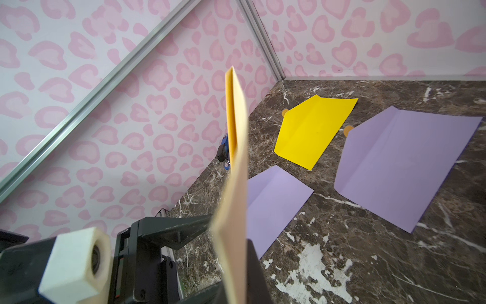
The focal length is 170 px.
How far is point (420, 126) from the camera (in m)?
0.323
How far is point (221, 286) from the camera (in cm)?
6.5
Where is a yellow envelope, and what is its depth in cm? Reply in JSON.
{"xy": [312, 122], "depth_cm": 48.2}
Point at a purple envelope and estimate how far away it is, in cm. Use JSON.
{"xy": [402, 151], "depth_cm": 31.9}
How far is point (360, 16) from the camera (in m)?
0.399
